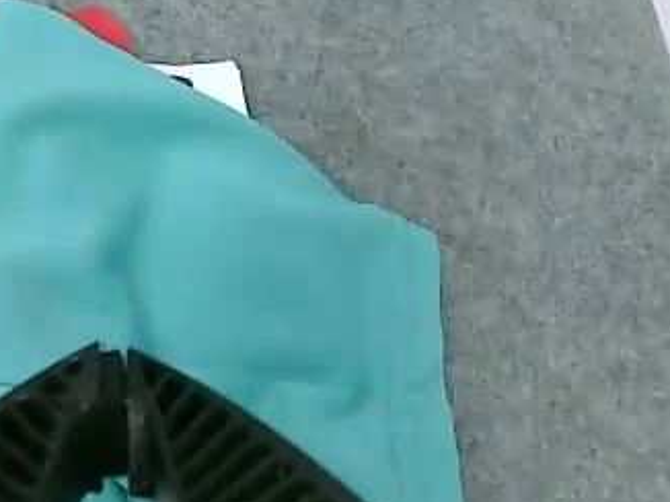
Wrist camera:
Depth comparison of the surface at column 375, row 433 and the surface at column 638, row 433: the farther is the surface at column 638, row 433.
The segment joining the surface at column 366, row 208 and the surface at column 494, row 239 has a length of 8.0 cm.
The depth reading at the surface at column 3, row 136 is 23.4 cm.
